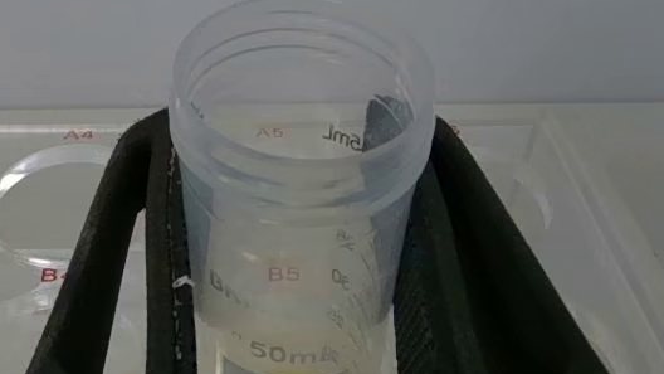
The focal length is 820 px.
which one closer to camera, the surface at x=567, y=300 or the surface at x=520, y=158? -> The surface at x=567, y=300 is closer.
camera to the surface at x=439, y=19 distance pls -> It's 274 mm away.
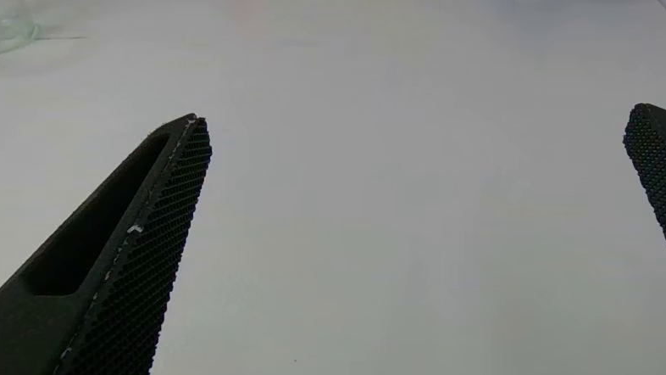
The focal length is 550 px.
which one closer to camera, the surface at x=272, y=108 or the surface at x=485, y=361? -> The surface at x=485, y=361 is closer.
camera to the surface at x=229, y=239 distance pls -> It's 292 mm away.
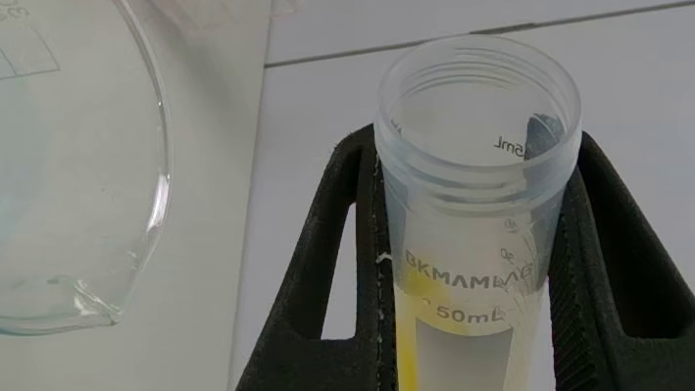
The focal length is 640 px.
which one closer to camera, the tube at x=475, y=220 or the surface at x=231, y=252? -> The tube at x=475, y=220 is closer.
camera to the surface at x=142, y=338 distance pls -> It's 319 mm away.
